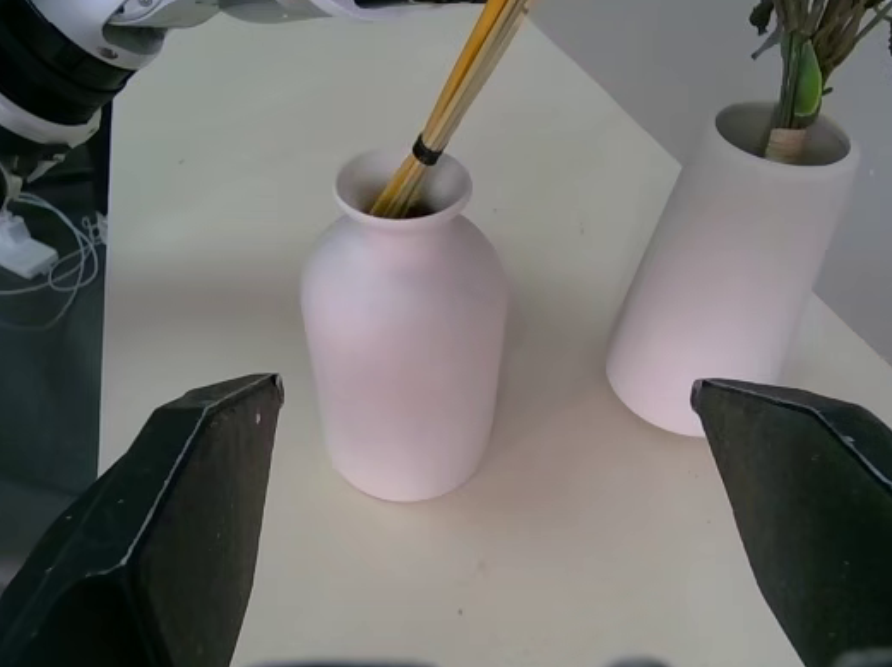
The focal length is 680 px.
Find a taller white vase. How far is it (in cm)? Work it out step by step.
Pixel: (733, 262)
Opposite edges: (652, 237), (807, 298)
Size in the image = sqrt((807 - 652)^2 + (298 - 237)^2) = 167 px
Physical size ≈ 6.9 cm
Depth = focal length * physical size / size in the image = 680 * 6.9 / 167 = 28.1 cm
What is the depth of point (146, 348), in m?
0.353
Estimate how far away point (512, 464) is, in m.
0.312
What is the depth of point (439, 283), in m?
0.224
